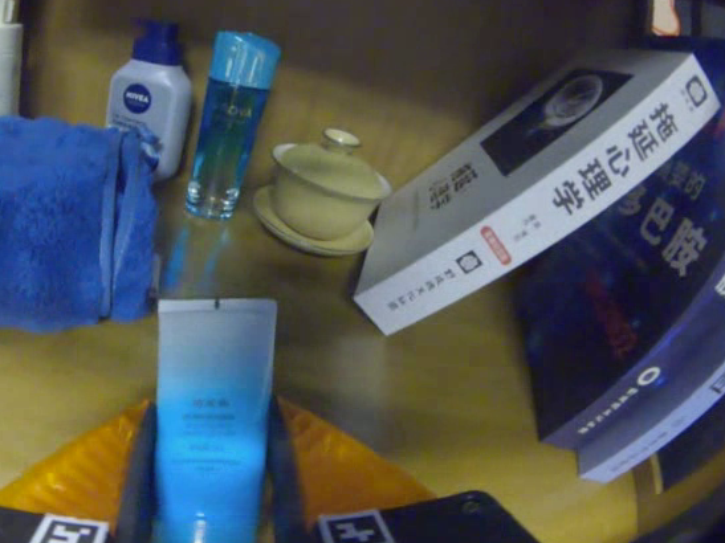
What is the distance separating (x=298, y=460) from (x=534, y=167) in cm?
17.9

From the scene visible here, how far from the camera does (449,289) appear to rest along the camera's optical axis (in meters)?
0.220

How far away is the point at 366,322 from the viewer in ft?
0.819

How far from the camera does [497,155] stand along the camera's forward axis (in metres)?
0.253

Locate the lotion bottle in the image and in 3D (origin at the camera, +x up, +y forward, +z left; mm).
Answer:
[149,99], at (135, 246, 137)

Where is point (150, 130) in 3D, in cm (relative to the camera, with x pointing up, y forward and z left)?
(11.5, 26.2, 14.3)

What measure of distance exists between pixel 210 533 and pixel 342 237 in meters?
0.216

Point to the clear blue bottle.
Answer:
(227, 123)

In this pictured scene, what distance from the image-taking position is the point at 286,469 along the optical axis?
0.322 ft

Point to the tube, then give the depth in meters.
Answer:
(212,428), 0.114 meters

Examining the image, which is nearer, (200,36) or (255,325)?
(255,325)

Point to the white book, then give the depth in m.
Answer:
(549, 183), 0.184 m

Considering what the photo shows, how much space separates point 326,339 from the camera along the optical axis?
22.4 centimetres

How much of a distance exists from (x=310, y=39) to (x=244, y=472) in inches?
12.55

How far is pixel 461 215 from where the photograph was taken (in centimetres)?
22.3

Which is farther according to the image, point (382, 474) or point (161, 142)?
point (161, 142)

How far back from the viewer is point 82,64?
262 mm

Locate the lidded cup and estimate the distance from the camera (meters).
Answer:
(328, 190), 0.245 meters

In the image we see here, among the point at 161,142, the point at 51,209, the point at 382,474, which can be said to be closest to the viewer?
the point at 382,474

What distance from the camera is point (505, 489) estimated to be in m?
0.183

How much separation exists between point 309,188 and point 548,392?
0.665 ft

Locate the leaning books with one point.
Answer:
[668,243]

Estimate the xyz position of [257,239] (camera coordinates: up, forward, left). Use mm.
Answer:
(24, 277, 68)
